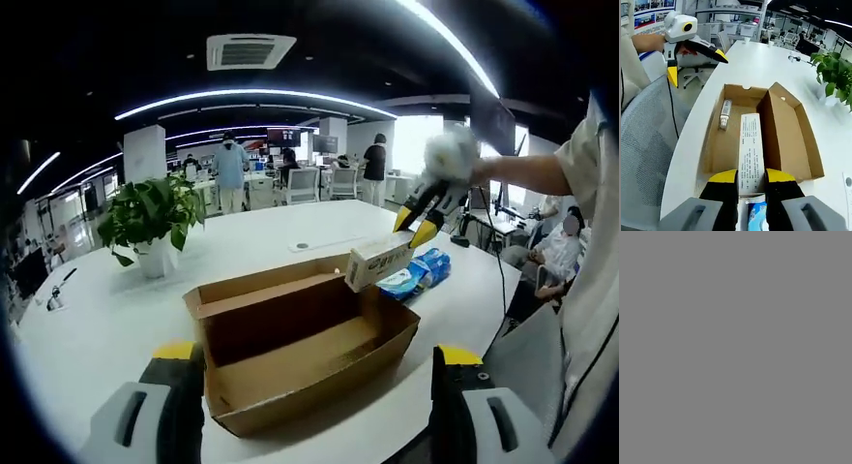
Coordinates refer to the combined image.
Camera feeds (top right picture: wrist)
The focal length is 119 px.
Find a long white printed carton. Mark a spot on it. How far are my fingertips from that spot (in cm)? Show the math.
Where the fingertips would meet: pixel (761, 166), depth ≈ 12.8 cm
Long white printed carton: pixel (751, 152), depth ≈ 13.1 cm
Ahead = object depth − fingertip depth = 13.1 − 12.8 = 0.3 cm
Right of the fingertips ≈ -1.2 cm
Down from the fingertips ≈ -1.7 cm
Distance = √(ahead² + right² + down²) = √(0.3² + (-1.2)² + (-1.7)²) = 2.1 cm
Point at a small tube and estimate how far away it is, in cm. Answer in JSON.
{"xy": [724, 113], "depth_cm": 36.4}
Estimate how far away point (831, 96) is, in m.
0.52
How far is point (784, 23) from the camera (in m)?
4.45
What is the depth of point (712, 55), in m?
0.27
